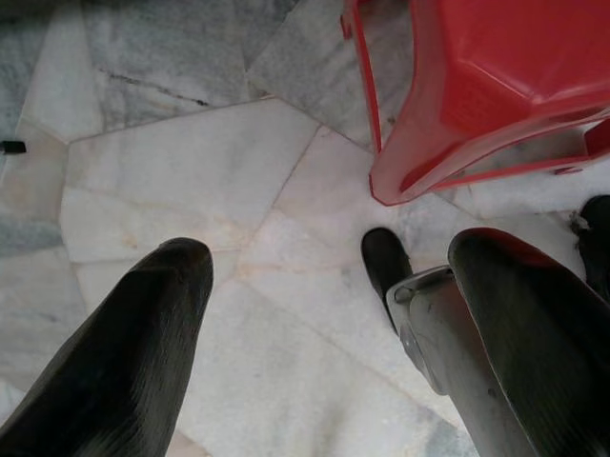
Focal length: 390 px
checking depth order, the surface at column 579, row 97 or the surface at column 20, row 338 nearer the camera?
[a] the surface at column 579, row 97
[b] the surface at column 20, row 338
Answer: a
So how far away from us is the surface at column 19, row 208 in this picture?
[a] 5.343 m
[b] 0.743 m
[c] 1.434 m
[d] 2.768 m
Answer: b
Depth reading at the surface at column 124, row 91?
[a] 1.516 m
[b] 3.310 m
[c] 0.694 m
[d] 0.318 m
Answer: c
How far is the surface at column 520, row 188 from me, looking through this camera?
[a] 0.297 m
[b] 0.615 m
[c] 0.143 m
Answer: b
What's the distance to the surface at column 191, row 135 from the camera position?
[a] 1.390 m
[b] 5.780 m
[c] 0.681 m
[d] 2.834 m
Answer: c
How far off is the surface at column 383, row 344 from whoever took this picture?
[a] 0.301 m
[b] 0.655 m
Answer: b
